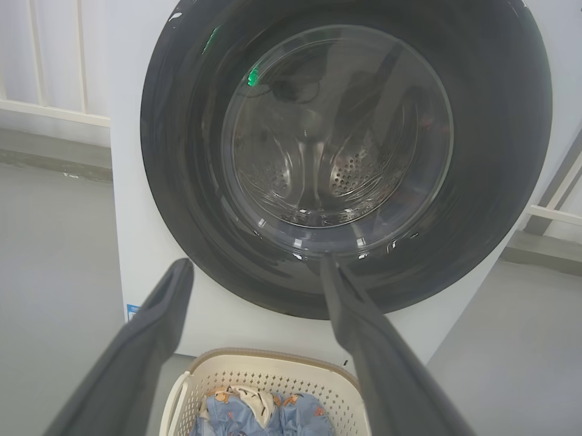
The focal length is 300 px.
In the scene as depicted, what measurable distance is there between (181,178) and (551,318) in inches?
51.30

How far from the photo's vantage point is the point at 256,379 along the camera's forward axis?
1.657 feet

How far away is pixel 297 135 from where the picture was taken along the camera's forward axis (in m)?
0.430

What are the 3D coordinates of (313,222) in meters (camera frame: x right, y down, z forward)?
(0.036, 0.008, 0.490)

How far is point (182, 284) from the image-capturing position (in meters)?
0.088

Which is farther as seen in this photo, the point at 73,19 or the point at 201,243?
the point at 73,19

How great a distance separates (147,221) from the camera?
0.444 meters

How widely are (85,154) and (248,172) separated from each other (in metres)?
1.223

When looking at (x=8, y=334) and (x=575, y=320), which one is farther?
(x=575, y=320)

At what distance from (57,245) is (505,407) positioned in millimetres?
1242

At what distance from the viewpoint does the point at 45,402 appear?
457 mm

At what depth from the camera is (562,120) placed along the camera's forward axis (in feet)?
1.291

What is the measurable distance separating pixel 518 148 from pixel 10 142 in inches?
68.87

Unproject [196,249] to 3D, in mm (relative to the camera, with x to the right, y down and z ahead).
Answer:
(-139, 47, 430)

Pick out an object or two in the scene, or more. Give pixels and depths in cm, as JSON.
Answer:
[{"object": "door", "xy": [496, 139], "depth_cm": 36.4}]

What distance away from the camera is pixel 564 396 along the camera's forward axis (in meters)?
0.744

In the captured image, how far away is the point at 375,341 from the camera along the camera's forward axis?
0.230 feet
